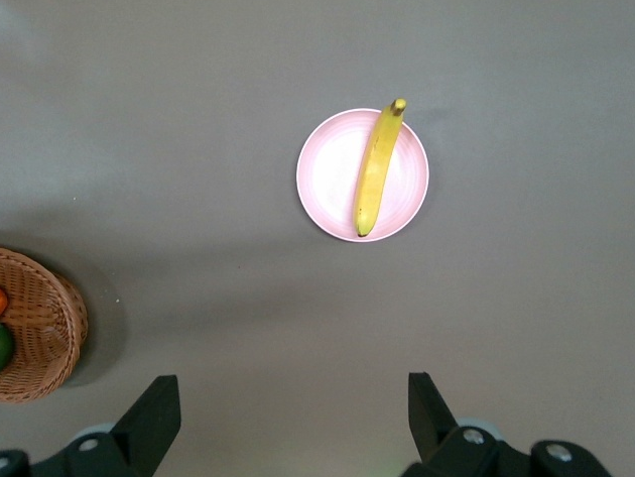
Question: How far off is the surface at <431, 361> from whoever took this picture? Answer in mm.
Answer: 643

Question: How far off is the surface at <50, 182> from whoever took this picture? Answer in mm.
Answer: 619

Question: How far would I have to move to get from the surface at <262, 14> to the surface at <361, 366> in a straight line? Answer in mm.
Answer: 570

Question: What's the z-distance of the surface at <361, 366> from the camera? Answer in mm.
Answer: 648

Question: How far into the scene is the surface at <262, 14>, counting from the camera? Answer in mm.
Answer: 572

